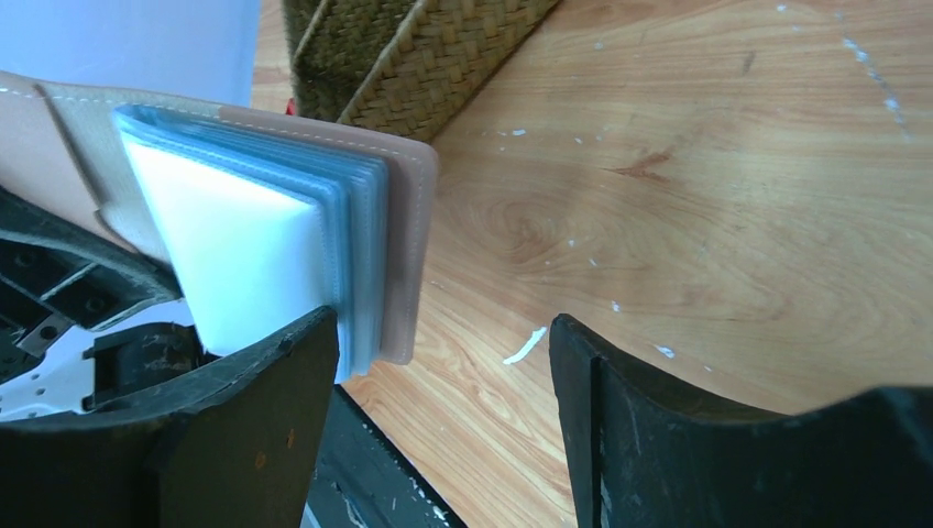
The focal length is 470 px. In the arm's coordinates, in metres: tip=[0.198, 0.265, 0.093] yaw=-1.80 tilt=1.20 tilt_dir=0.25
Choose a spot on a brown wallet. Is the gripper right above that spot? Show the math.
Brown wallet: at (66, 169)
Spot straight below the gripper: (594, 314)
Gap right in the picture ~ -0.058 m
Gap up in the picture ~ 0.044 m
Picture right, in the arm's axes = (cos(yaw), sin(yaw)) = (cos(-1.80), sin(-1.80)) = (-0.227, -0.974)
Picture up, in the arm's axes = (-sin(yaw), cos(yaw)) = (0.974, -0.227)
Move = gap right * picture right + gap up * picture up = -0.058 * (-0.227, -0.974) + 0.044 * (0.974, -0.227) = (0.056, 0.047) m
Target = tip + move = (0.198, 0.265) + (0.056, 0.047) = (0.254, 0.312) m
Length of the move = sqrt(0.056**2 + 0.047**2) = 0.073 m
Lined up (within 0.02 m)? 0.073 >= 0.02, so no
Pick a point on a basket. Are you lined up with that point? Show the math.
Basket: at (393, 57)
Spot straight below the gripper: (594, 314)
Gap right in the picture ~ -0.062 m
Gap up in the picture ~ 0.119 m
Picture right, in the arm's axes = (cos(yaw), sin(yaw)) = (cos(-1.80), sin(-1.80)) = (-0.227, -0.974)
Picture up, in the arm's axes = (-sin(yaw), cos(yaw)) = (0.974, -0.227)
Move = gap right * picture right + gap up * picture up = -0.062 * (-0.227, -0.974) + 0.119 * (0.974, -0.227) = (0.130, 0.033) m
Target = tip + move = (0.198, 0.265) + (0.130, 0.033) = (0.328, 0.298) m
Length of the move = sqrt(0.130**2 + 0.033**2) = 0.134 m
Lined up (within 0.02 m)? 0.134 >= 0.02, so no
